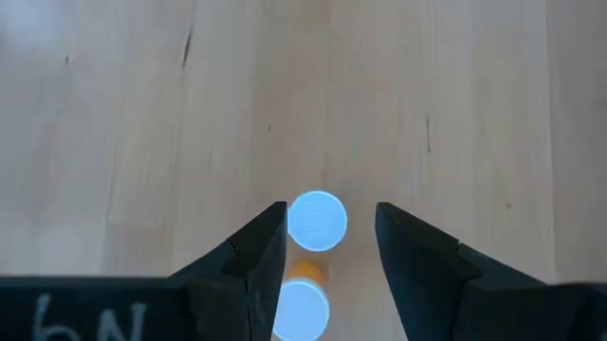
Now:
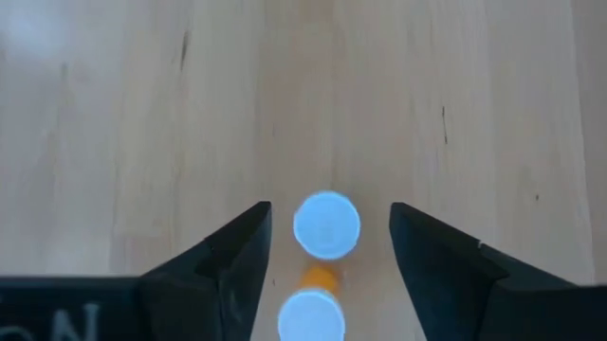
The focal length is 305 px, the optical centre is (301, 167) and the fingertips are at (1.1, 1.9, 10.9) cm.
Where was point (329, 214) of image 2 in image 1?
[319, 211]
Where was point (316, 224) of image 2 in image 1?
[306, 220]
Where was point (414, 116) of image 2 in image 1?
[401, 121]
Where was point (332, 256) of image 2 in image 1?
[319, 249]
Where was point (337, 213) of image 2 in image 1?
[326, 210]
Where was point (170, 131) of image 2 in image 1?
[168, 127]
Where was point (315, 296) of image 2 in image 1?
[303, 285]
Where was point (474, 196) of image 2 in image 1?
[453, 200]
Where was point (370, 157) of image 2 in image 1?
[358, 160]
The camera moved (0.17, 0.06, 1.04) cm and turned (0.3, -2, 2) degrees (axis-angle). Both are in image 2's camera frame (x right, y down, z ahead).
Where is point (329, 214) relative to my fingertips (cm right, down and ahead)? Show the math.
Same point in image 1: (319, 211)
Lens distortion: small
Corrected for the turn = (319, 211) rotated by (-0.3, 2, -2) degrees = (331, 212)
Shift in x = 331 − 329 = 2 px, too small to triangulate
Depth by eye ≈ 11.8 cm
Right of the camera = (x − centre x) × depth ÷ focal length = (329 − 301) × 11.8 ÷ 305 = 1.1 cm
Down from the camera = (y − centre y) × depth ÷ focal length = (214 − 167) × 11.8 ÷ 305 = 1.8 cm
Offset = (right, down, depth) − fingertips = (1.1, 1.8, 11.8) − (1.1, 1.9, 10.9) = (0.0, -0.1, 0.9) cm
Between the fingers? maybe
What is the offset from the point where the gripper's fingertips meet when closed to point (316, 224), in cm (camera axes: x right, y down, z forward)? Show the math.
Same point in image 1: (306, 220)
Lens distortion: small
Corrected for the turn = (306, 220) rotated by (-0.3, 2, -2) degrees = (319, 221)
Shift in x = 319 − 316 = 3 px, too small to triangulate
Depth by eye ≈ 11.8 cm
Right of the camera = (x − centre x) × depth ÷ focal length = (316 − 301) × 11.8 ÷ 305 = 0.6 cm
Down from the camera = (y − centre y) × depth ÷ focal length = (224 − 167) × 11.8 ÷ 305 = 2.2 cm
Offset = (right, down, depth) − fingertips = (0.6, 2.2, 11.8) − (1.1, 1.9, 10.9) = (-0.5, 0.3, 0.9) cm
Between the fingers? maybe
